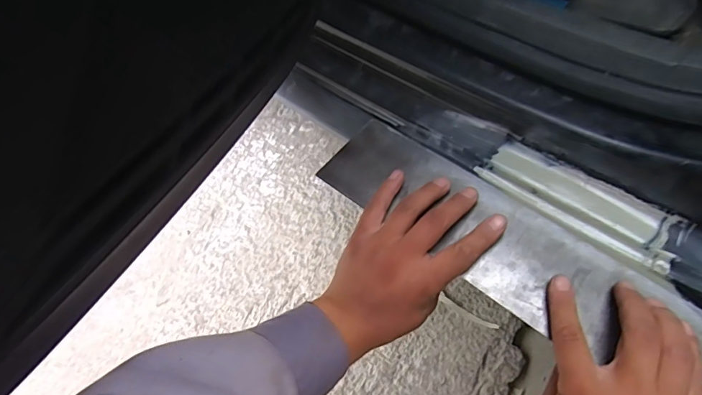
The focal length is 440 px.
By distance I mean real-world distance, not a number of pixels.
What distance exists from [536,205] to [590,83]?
0.108 meters

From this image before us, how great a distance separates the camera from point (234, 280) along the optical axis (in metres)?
0.688

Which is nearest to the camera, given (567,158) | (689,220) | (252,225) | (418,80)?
(689,220)

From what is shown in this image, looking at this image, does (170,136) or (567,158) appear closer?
(170,136)

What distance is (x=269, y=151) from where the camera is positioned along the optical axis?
2.746 feet

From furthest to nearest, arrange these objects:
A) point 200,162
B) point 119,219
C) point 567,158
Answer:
point 567,158 > point 200,162 > point 119,219

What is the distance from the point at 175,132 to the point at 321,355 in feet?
0.632

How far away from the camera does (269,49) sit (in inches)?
11.42

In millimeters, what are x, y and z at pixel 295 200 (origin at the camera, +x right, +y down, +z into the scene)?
(-95, 6, 769)

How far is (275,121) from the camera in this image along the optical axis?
88.1 cm

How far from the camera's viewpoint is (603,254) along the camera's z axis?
345 mm

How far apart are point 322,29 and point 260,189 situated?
37.3cm

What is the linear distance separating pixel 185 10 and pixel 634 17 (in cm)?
39.8

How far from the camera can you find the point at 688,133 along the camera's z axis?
32.2cm

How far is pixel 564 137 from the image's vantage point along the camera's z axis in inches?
14.29

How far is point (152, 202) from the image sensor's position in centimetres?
22.8

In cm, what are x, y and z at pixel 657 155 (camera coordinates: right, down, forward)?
(22.5, -3.1, 31.9)

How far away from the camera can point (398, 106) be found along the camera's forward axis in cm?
45.4

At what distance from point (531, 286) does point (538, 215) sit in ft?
0.210

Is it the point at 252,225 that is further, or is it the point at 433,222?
the point at 252,225

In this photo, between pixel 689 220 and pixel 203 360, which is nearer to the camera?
pixel 203 360

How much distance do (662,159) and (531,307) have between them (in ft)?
0.469

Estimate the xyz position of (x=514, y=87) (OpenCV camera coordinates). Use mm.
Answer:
(145, -97, 390)
